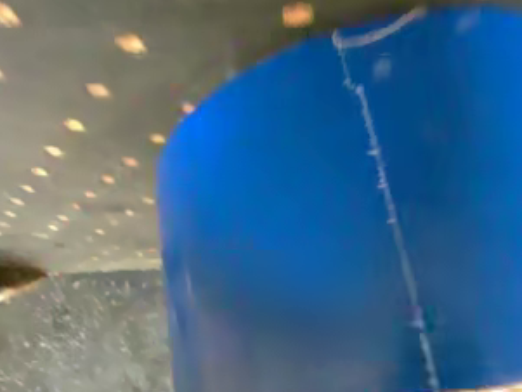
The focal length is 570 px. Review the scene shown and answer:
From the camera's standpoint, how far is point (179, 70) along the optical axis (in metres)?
0.105

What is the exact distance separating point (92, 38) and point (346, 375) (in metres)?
0.067

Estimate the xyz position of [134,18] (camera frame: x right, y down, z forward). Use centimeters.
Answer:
(-2.0, -2.7, 8.9)

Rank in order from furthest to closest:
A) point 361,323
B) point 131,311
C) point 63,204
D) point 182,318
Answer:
1. point 131,311
2. point 63,204
3. point 182,318
4. point 361,323

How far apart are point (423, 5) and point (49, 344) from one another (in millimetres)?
342

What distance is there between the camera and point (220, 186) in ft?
0.298

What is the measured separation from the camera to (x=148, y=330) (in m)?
0.345

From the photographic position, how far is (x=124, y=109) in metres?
0.122

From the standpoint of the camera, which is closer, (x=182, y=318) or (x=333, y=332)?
(x=333, y=332)

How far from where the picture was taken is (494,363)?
62 mm

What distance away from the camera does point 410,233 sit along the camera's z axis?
71 millimetres

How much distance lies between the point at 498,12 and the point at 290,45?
3.2 cm

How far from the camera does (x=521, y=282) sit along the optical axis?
66 millimetres

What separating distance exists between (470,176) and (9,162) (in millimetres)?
125

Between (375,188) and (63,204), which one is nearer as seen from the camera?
(375,188)

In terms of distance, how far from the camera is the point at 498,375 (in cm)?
6.1

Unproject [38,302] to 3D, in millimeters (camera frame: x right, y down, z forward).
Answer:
(-146, 70, 365)
